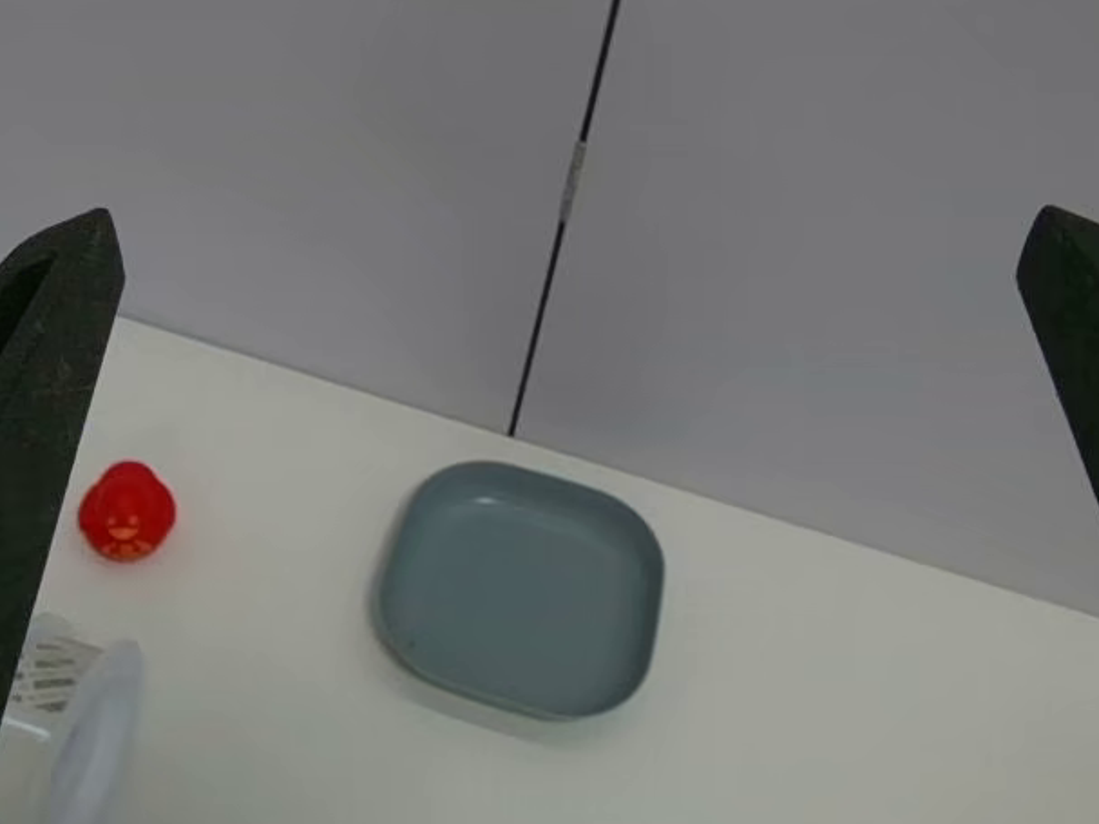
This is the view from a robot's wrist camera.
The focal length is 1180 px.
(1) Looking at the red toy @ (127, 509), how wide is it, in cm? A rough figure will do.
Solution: 5 centimetres
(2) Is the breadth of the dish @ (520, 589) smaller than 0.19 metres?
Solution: Yes
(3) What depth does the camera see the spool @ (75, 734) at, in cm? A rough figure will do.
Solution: 43 centimetres
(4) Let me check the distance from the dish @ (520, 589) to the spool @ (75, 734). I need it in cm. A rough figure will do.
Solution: 24 centimetres
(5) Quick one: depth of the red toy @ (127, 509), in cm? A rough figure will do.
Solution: 57 centimetres
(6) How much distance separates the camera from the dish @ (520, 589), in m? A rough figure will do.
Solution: 0.60 metres
